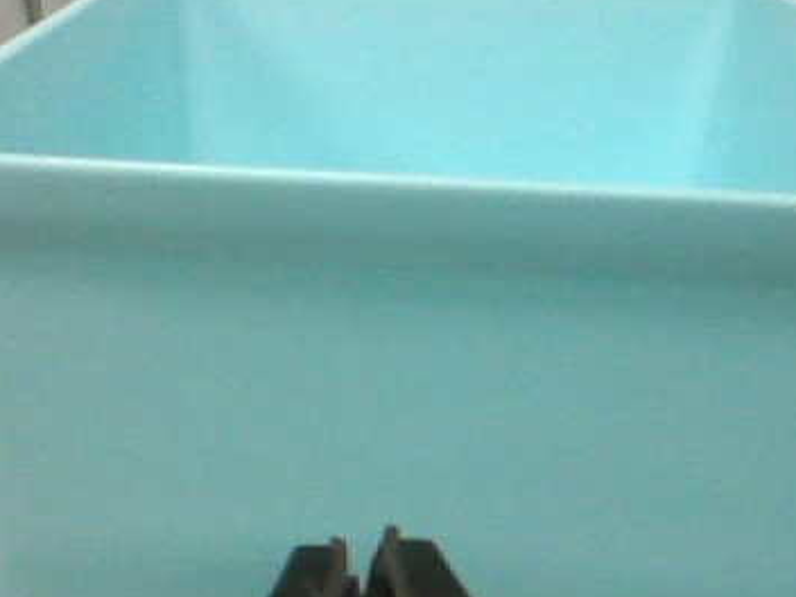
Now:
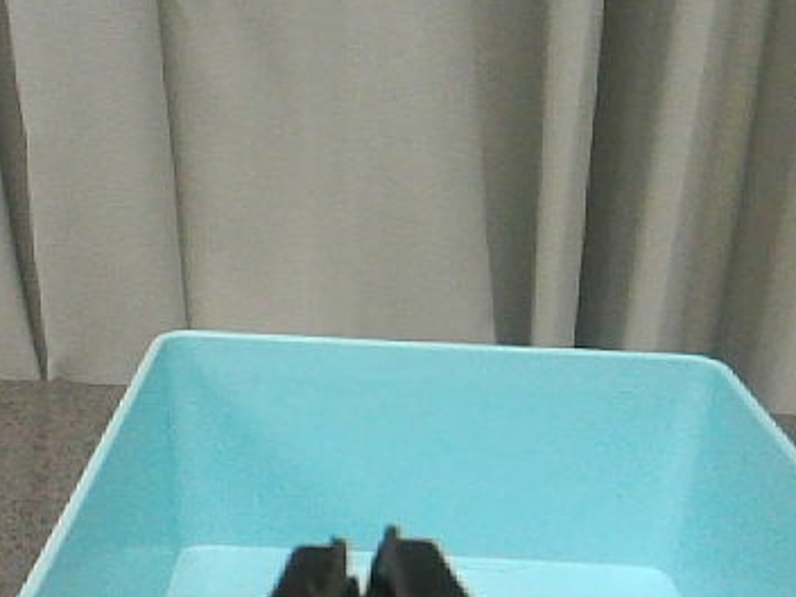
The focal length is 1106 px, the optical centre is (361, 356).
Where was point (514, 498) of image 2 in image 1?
[528, 135]
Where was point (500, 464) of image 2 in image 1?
[514, 96]
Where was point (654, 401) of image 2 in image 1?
[675, 21]
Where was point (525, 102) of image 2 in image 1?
out of view
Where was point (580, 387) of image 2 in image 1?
[598, 6]
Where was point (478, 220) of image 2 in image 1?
out of view
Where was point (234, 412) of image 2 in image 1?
[241, 36]
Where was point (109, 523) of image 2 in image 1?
[115, 57]
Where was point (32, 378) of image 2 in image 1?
hidden
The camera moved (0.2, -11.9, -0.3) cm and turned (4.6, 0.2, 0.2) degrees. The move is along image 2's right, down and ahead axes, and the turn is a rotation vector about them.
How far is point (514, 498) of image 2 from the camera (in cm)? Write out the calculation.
Same point in image 1: (528, 135)
Lens distortion: small
Without the rotation = (528, 135) rotated by (-4.6, -0.2, -0.2) degrees = (521, 226)
Disparity in y = 226 − 498 = -272 px
Pixels from centre = 226 − 356 = -130 px
Depth = (focal length × move down − pixels from centre × move ahead) / disparity = (1106 × (-11.9) − (-130) × (-0.3)) / (-272) = (-13161.4 − 39) / (-272) = -13200.4 / (-272) = 48.5 cm
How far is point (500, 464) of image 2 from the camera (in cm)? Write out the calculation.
Same point in image 1: (514, 96)
Lens distortion: small
Without the rotation = (514, 96) rotated by (-4.6, -0.2, -0.2) degrees = (507, 188)
Disparity in y = 188 − 464 = -276 px
Pixels from centre = 188 − 356 = -168 px
Depth = (focal length × move down − pixels from centre × move ahead) / disparity = (1106 × (-11.9) − (-168) × (-0.3)) / (-276) = (-13161.4 − 50.4) / (-276) = -13211.8 / (-276) = 47.9 cm
